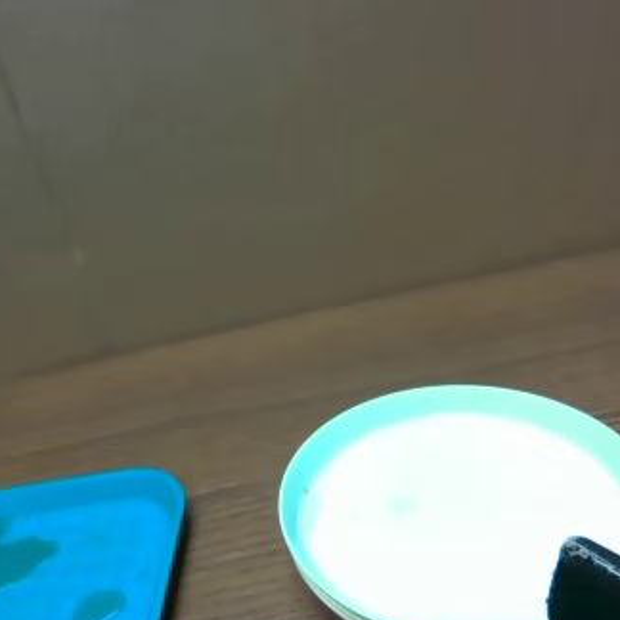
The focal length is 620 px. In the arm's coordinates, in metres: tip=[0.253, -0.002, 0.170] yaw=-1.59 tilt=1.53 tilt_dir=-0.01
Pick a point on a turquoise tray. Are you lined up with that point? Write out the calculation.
Turquoise tray: pixel (62, 544)
Where the gripper would land if it went straight down: below the image
Error right in the image ~ -0.169 m
Error up in the image ~ 0.223 m
Image right, in the arm's axes = (cos(yaw), sin(yaw)) = (cos(-1.59), sin(-1.59)) = (-0.019, -1.000)
Image up, in the arm's axes = (-sin(yaw), cos(yaw)) = (1.000, -0.019)
Move = error right * image right + error up * image up = -0.169 * (-0.019, -1.000) + 0.223 * (1.000, -0.019) = (0.226, 0.165) m
New position = tip + move = (0.253, -0.002) + (0.226, 0.165) = (0.479, 0.163) m
Length of the move = sqrt(0.226**2 + 0.165**2) = 0.280 m
Lined up (within 0.02 m)? 0.280 >= 0.02, so no
